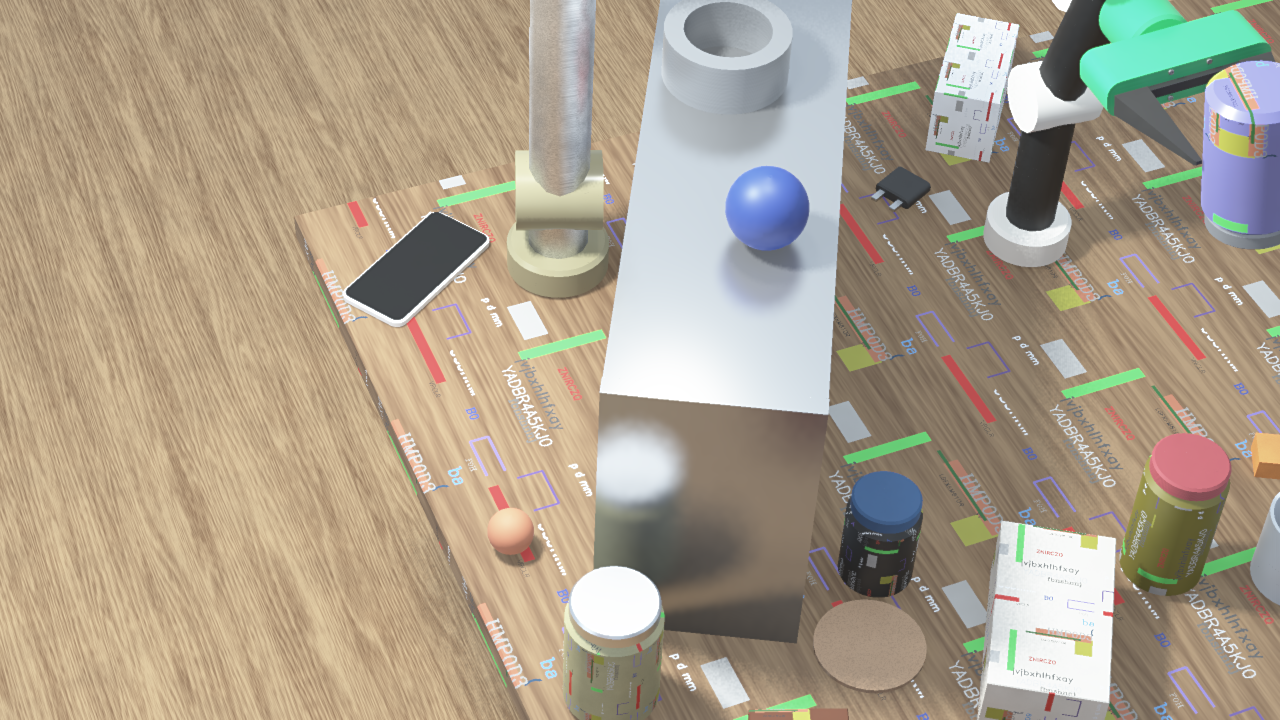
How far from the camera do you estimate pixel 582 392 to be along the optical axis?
213.9 cm

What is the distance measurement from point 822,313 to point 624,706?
13.66 inches

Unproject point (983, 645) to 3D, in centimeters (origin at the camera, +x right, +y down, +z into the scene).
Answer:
(28.6, 23.7, 195.4)

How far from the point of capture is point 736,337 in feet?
5.91

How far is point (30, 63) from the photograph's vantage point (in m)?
3.70

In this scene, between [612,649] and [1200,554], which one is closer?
[612,649]

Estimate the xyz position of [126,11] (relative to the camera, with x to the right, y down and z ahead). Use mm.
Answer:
(-831, -564, 3803)

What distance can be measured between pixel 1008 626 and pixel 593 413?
0.44m

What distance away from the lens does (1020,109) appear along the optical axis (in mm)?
2170

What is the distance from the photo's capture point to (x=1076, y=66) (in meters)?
2.09

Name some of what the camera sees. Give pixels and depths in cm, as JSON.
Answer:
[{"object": "ball", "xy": [510, 531], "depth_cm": 197.5}, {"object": "jar", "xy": [880, 534], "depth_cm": 192.5}]

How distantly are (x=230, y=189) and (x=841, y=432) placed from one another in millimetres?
1637

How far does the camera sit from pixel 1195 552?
6.408ft

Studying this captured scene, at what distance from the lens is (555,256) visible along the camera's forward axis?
86.95 inches

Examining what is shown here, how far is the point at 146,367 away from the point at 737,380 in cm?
166.1

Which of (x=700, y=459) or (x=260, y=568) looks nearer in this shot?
(x=700, y=459)

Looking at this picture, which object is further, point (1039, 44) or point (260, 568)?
point (260, 568)

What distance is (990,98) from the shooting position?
233.3 centimetres
